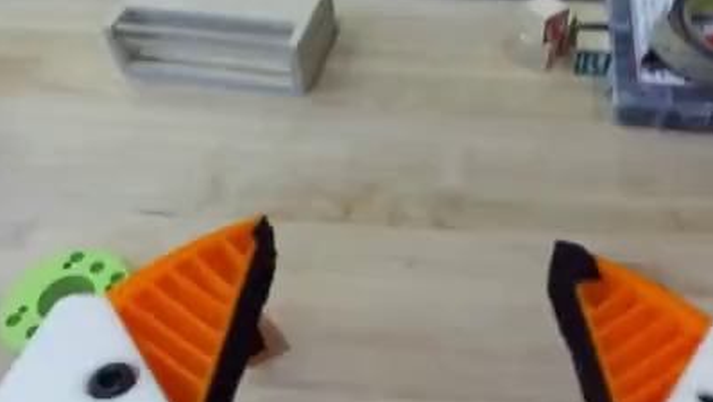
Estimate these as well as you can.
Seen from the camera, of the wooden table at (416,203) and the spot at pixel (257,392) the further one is the wooden table at (416,203).
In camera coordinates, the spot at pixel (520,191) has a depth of 51 cm.
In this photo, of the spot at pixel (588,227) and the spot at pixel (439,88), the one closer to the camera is the spot at pixel (588,227).
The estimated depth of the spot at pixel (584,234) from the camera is 48 cm.
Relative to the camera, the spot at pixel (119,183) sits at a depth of 55 cm.
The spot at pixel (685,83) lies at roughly 53 cm from the camera.
